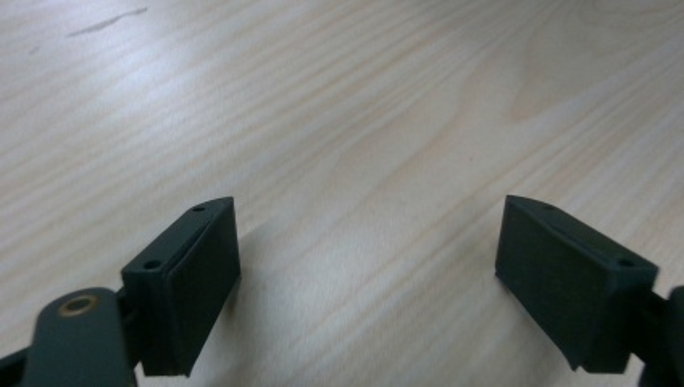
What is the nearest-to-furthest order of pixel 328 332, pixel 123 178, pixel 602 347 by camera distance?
pixel 602 347 < pixel 328 332 < pixel 123 178

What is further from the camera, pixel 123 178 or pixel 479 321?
pixel 123 178

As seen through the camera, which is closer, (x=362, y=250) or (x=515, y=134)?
(x=362, y=250)

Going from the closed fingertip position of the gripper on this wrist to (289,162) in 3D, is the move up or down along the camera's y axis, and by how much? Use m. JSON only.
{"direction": "up", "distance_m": 0.019}

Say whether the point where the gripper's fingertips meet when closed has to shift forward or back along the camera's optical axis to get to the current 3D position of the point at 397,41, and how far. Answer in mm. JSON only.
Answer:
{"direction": "forward", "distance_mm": 39}

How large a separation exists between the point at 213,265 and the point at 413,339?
0.184ft

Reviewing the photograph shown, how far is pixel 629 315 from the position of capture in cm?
6.0

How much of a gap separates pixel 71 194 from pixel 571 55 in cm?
20.0

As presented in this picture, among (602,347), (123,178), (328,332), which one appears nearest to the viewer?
(602,347)

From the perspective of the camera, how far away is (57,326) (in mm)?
53

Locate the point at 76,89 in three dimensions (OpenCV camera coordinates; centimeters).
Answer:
(-10.5, -4.2, 13.8)

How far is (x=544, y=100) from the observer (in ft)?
0.45

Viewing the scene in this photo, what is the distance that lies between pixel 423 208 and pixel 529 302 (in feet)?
0.14

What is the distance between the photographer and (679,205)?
0.11 metres

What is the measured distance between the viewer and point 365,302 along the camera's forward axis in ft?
0.33

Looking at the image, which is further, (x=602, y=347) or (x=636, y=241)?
(x=636, y=241)

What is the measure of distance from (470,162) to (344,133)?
0.05 m

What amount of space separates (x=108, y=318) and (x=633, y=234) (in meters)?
0.14

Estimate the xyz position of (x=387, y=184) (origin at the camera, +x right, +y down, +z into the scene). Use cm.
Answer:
(1.5, -0.3, 11.8)

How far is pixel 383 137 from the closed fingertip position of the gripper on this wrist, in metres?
0.03

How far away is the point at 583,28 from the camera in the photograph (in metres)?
0.16

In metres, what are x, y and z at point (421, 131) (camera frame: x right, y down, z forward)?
(0.029, -0.023, 0.129)

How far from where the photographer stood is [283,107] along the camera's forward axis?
134 millimetres

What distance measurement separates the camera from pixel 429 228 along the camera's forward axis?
4.34 inches

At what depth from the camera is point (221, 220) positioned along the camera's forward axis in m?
0.08

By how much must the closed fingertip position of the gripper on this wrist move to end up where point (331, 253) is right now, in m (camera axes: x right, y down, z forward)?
(-0.013, 0.011, -0.007)
